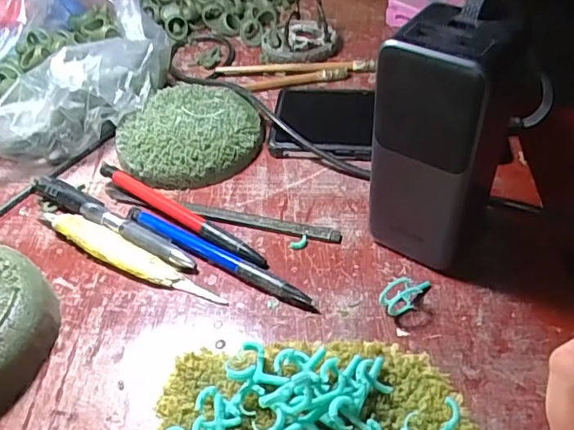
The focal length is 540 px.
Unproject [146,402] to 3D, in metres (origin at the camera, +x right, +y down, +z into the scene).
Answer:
(-0.069, 0.092, 0.267)

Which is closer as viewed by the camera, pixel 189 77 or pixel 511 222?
pixel 511 222

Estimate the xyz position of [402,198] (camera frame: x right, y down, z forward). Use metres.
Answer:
(0.063, -0.009, 0.294)

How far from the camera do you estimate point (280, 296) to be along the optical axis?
0.303 meters

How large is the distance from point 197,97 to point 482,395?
0.953 ft

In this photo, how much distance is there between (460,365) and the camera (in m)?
0.270

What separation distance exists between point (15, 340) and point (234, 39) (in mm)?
360

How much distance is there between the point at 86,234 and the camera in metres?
0.341

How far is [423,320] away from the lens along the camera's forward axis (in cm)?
28.9

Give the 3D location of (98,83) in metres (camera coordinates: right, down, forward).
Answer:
(-0.136, -0.094, 0.390)

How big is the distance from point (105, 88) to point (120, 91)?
0.036 feet

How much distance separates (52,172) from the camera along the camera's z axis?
40.3 centimetres

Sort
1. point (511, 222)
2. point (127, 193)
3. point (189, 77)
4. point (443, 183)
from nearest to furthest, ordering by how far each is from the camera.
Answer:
point (443, 183) < point (511, 222) < point (127, 193) < point (189, 77)

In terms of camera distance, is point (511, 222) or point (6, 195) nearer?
point (511, 222)

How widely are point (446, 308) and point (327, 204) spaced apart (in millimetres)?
105

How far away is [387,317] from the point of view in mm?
291

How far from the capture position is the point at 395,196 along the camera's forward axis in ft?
0.976

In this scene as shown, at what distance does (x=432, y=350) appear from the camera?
0.278 meters

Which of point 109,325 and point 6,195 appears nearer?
point 109,325

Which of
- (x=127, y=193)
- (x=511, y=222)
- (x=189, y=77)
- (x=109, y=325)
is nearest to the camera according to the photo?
(x=109, y=325)

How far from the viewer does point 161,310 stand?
1.003 ft

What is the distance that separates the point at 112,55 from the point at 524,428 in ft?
1.174

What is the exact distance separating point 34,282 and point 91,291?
34mm
